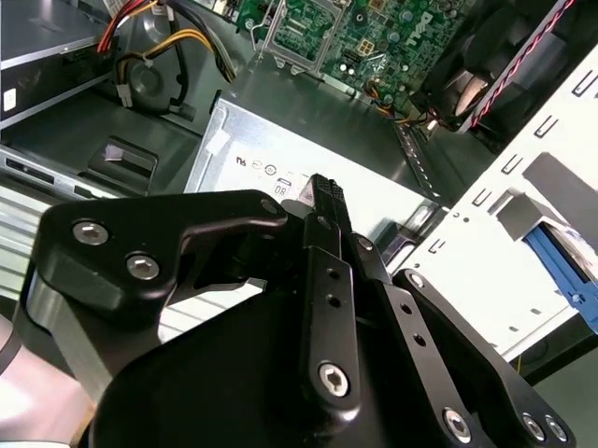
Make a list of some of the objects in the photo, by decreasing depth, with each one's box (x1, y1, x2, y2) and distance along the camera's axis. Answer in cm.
multicolored wire bundle: [363, 80, 428, 125]; 31.6 cm
blue plastic latch: [523, 224, 598, 333]; 30.0 cm
green circuit board: [237, 0, 477, 117]; 29.6 cm
black cooling fan: [413, 0, 598, 140]; 19.2 cm

